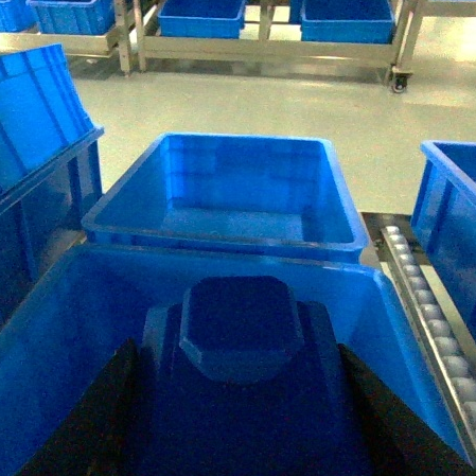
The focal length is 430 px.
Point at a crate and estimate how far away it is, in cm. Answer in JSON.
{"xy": [270, 196], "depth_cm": 83.5}
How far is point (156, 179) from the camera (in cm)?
75.7
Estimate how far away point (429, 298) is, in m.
0.64
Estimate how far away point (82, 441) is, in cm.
6.6
